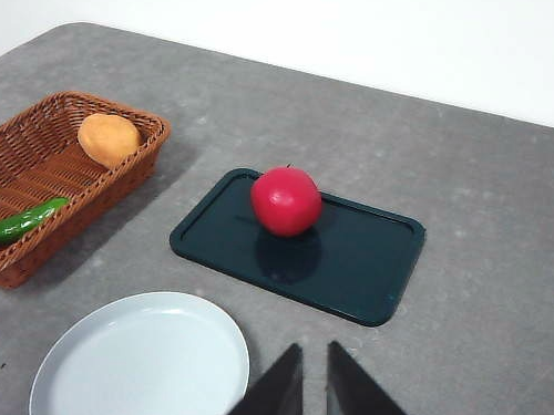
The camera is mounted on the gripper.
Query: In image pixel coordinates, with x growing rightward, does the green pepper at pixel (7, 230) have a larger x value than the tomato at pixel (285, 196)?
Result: No.
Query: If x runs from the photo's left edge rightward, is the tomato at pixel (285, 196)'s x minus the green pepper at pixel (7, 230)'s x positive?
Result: Yes.
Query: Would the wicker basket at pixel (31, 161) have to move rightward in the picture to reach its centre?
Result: Yes.
